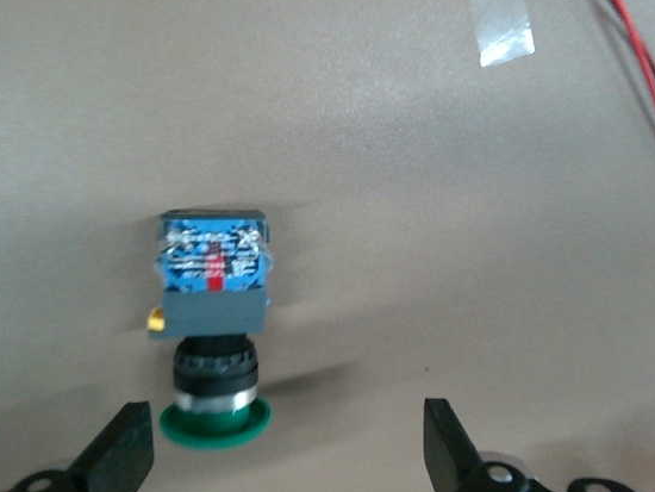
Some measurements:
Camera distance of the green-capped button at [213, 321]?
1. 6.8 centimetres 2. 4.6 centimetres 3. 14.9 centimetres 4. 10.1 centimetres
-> 3.
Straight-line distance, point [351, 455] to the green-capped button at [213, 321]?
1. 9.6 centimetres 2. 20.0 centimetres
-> 1.
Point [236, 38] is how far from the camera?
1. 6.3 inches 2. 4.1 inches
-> 1.
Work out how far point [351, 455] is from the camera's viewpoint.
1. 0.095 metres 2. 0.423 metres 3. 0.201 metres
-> 3.
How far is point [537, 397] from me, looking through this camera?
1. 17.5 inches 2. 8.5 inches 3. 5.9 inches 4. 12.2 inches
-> 2.
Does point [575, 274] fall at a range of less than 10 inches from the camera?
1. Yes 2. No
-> 1.
